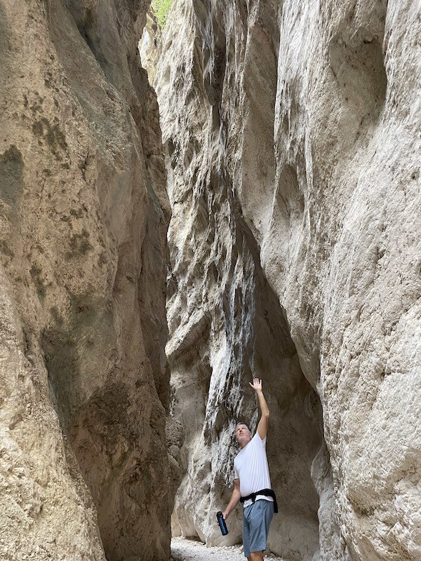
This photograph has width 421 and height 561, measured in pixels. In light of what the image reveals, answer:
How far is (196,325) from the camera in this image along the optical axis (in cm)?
1191

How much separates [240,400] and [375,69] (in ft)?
21.5

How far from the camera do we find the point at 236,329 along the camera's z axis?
32.0 ft

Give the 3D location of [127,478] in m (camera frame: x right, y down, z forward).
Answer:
(-0.91, 2.17, 6.07)

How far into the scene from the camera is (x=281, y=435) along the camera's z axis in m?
8.04

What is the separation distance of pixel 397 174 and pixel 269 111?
13.7 feet

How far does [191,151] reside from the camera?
12.9 metres

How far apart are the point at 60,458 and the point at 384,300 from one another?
205cm

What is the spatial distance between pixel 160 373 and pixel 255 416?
82.1 inches

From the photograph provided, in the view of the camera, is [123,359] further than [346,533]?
Yes

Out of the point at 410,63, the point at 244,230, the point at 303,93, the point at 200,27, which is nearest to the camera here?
the point at 410,63

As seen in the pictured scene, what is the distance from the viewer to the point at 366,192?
3.43m

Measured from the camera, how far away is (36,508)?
2770mm

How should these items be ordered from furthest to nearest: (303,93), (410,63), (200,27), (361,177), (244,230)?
1. (200,27)
2. (244,230)
3. (303,93)
4. (361,177)
5. (410,63)

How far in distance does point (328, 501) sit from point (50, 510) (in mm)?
3093

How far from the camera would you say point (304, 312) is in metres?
5.05

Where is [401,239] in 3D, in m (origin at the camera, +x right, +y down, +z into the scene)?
(1.01, -0.22, 2.94)

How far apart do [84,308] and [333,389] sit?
2.02m

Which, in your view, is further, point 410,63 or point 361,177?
point 361,177

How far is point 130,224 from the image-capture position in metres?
5.88

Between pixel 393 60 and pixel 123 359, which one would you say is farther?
pixel 123 359

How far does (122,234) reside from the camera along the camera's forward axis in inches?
212

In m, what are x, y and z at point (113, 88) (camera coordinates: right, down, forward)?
(-0.94, -1.86, 5.36)
